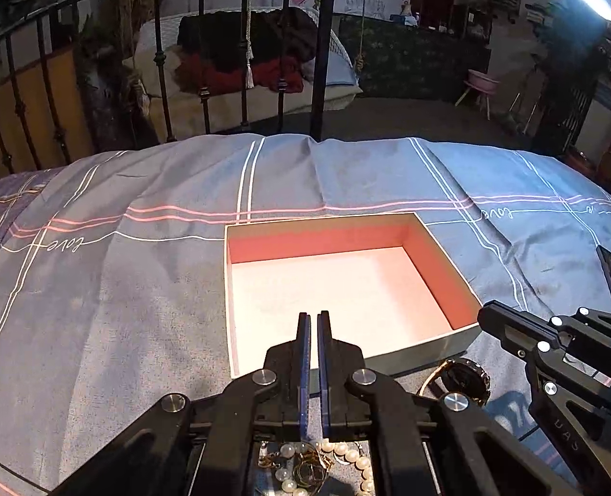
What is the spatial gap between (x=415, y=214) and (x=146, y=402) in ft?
1.019

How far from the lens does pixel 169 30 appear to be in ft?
3.816

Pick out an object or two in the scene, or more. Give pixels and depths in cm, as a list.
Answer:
- grey-blue striped cover (123, 285): 25.4 cm
- open cardboard box (431, 343): 19.0 cm
- gold watch (460, 381): 19.3 cm

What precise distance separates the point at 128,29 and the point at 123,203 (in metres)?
1.644

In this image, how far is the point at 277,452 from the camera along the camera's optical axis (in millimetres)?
165

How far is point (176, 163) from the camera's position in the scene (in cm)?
41.4

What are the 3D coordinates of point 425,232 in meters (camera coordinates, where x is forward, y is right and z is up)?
(0.283, 0.122, 0.016)

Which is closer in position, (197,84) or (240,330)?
(240,330)

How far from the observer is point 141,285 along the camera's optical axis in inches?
10.14

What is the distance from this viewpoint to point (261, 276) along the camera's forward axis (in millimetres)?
288

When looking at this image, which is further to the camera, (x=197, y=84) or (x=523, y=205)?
(x=197, y=84)

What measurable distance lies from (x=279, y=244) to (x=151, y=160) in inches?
11.37

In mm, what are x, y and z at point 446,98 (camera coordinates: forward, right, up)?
(2487, 1428, 1526)

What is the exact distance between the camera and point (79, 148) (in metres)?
0.639

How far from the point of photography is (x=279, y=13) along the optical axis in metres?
1.290

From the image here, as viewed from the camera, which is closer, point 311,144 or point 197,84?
point 311,144

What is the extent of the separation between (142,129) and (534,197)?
1440mm

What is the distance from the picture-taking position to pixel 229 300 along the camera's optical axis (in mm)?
224
